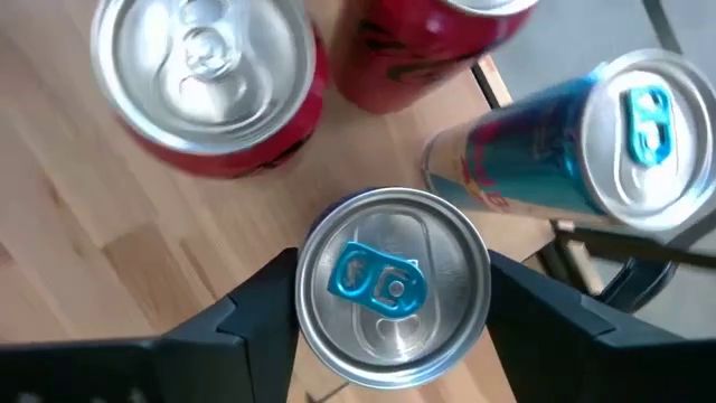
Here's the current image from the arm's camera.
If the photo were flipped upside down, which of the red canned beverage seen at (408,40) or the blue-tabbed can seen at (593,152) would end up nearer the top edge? The blue-tabbed can
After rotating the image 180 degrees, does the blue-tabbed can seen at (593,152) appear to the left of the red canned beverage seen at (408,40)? Yes
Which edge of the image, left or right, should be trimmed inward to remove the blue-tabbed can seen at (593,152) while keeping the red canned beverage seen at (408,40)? Right
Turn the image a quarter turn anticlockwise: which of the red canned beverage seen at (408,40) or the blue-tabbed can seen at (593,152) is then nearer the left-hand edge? The red canned beverage
